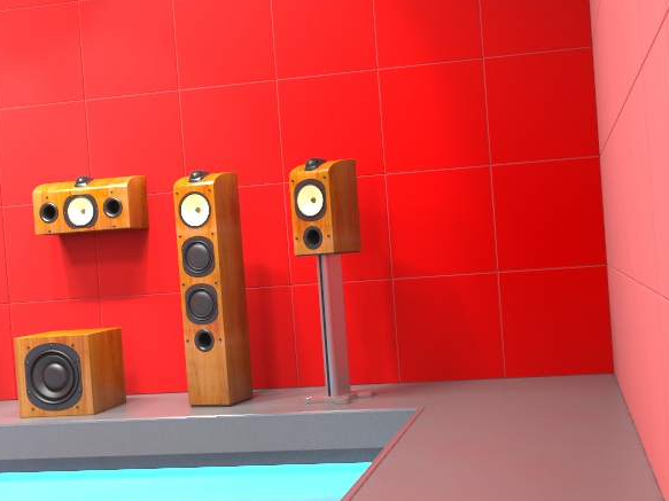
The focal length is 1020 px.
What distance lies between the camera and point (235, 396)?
4515mm

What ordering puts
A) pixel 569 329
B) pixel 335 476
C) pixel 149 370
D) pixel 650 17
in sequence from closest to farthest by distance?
1. pixel 650 17
2. pixel 335 476
3. pixel 569 329
4. pixel 149 370

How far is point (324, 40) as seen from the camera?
4901 millimetres

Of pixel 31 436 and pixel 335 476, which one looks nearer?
pixel 335 476

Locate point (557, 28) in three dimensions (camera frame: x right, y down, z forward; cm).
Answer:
(102, -102, 466)

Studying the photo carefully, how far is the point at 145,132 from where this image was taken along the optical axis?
16.7 feet

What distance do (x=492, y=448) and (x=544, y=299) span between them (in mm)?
1674

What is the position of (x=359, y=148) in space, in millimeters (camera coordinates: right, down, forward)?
(121, -487, 4869)

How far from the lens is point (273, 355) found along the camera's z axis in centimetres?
497

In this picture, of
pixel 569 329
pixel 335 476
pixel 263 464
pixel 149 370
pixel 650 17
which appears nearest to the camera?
pixel 650 17

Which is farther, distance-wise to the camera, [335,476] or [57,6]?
[57,6]

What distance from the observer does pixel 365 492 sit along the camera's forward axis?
2.69 meters

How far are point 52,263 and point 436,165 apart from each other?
2.02m

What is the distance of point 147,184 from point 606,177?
2.26m

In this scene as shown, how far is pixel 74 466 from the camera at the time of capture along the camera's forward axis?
15.0 feet

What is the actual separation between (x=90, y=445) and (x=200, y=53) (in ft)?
6.46

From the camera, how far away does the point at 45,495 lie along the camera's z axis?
4.09 m

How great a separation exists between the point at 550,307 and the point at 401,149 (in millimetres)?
1020

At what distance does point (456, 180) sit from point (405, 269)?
0.48 metres

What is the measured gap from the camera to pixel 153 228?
5.10 m

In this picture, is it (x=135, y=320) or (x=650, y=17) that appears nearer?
(x=650, y=17)

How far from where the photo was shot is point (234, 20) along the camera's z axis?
16.4 ft

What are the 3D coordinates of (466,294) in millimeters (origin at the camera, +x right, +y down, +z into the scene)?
(621, 205, 4764)
